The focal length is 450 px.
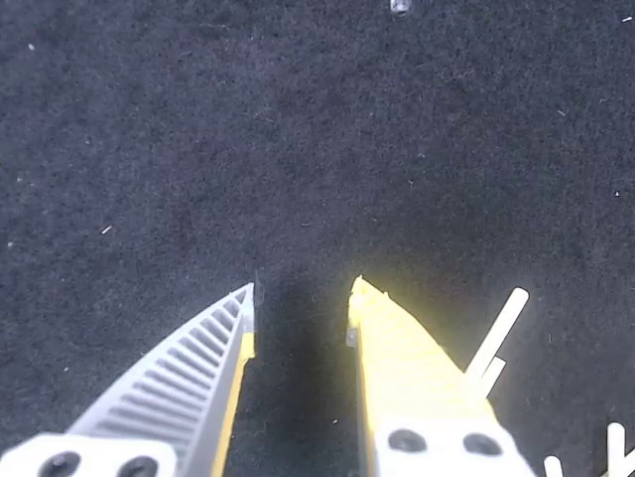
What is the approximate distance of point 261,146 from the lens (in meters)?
0.14

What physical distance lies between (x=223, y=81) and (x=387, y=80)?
0.175 feet

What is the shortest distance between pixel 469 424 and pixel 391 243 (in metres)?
0.08

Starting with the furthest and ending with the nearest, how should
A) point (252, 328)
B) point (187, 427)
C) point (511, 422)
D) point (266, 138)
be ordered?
1. point (511, 422)
2. point (266, 138)
3. point (252, 328)
4. point (187, 427)

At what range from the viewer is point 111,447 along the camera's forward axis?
0.237 ft

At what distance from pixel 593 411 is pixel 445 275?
85 mm

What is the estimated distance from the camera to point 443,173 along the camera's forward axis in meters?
0.16

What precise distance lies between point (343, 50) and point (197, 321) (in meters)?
0.10

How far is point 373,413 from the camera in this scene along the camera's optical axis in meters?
0.08

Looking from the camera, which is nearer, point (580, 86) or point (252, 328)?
point (252, 328)

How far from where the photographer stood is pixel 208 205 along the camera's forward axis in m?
0.14

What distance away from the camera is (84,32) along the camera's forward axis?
0.13 metres

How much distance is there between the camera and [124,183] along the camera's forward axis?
0.13 m

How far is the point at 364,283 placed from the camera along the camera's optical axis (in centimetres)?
13.5

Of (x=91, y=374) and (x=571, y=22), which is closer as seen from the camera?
(x=91, y=374)

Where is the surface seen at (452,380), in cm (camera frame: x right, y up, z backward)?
(2.9, -2.9, -9.0)

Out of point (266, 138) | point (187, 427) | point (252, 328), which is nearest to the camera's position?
point (187, 427)

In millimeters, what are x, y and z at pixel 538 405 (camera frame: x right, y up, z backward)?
(87, -65, -171)

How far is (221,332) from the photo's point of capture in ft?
0.36

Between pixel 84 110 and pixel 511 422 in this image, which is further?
pixel 511 422

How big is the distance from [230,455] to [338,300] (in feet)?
0.20

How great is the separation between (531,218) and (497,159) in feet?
0.08

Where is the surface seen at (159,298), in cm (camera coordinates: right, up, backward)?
(-4.5, -2.0, -13.8)
